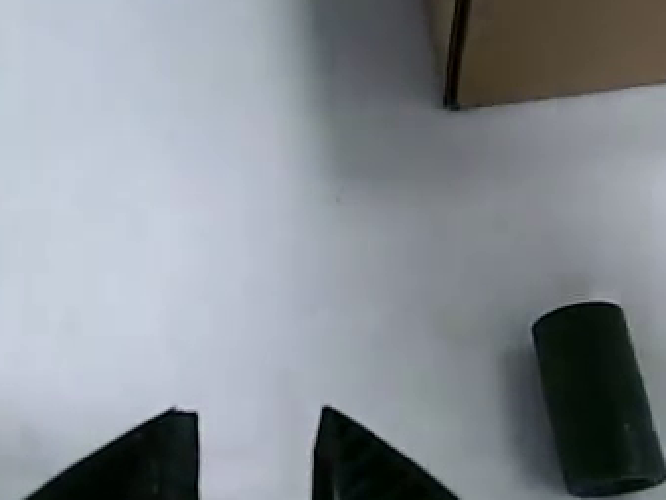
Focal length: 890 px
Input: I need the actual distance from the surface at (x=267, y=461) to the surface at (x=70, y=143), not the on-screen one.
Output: approx 98 millimetres
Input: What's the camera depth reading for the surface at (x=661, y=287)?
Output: About 196 millimetres.
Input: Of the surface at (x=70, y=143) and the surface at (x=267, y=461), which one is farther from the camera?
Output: The surface at (x=70, y=143), it's more distant.
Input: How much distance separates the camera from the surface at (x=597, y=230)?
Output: Somewhere near 204 millimetres.
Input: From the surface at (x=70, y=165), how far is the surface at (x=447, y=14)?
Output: Around 97 millimetres, point to point.
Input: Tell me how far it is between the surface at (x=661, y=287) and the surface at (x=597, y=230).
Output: Around 18 millimetres.
